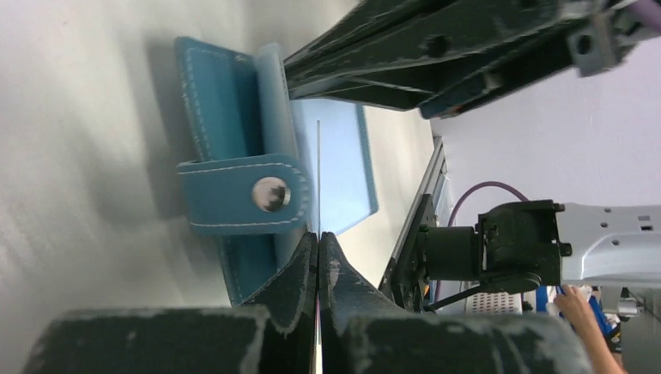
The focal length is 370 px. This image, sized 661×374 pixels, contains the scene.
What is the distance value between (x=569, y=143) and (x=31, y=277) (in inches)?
28.08

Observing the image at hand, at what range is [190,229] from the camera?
0.14 metres

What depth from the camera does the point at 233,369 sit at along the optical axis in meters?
0.03

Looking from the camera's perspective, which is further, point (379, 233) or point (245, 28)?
point (379, 233)

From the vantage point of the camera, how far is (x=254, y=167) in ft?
0.38

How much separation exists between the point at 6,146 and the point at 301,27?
18.4cm

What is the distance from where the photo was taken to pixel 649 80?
0.54m

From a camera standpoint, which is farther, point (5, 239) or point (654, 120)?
point (654, 120)

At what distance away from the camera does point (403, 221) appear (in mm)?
418

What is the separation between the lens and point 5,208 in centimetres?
9.0

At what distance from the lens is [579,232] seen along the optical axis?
34.4cm

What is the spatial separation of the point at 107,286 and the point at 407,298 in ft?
1.02

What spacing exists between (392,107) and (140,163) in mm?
128

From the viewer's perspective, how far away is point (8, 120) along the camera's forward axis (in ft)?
0.30

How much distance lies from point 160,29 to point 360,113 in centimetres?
14.6

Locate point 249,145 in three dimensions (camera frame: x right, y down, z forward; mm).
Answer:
(-33, -17, 151)

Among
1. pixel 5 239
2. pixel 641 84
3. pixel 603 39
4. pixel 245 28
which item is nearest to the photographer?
pixel 5 239

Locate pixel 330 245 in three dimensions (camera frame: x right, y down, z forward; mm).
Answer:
(0, 19, 122)

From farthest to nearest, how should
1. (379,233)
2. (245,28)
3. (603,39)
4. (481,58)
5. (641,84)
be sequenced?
(641,84)
(379,233)
(245,28)
(481,58)
(603,39)

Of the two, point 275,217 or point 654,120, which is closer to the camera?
point 275,217

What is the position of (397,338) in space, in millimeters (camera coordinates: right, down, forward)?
(6, 13, 32)

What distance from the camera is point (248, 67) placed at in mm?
156
